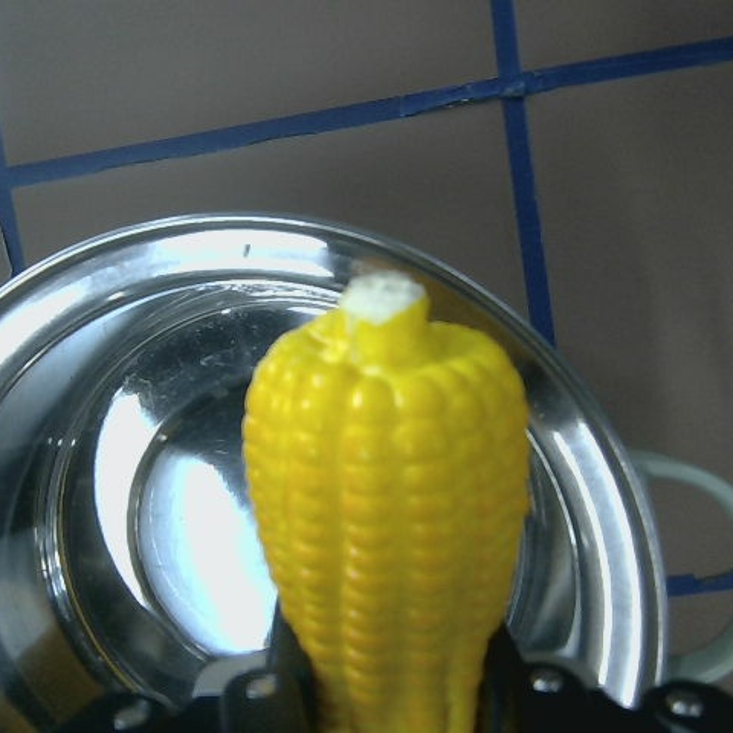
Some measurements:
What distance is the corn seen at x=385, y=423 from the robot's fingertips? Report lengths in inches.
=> 3.0 inches
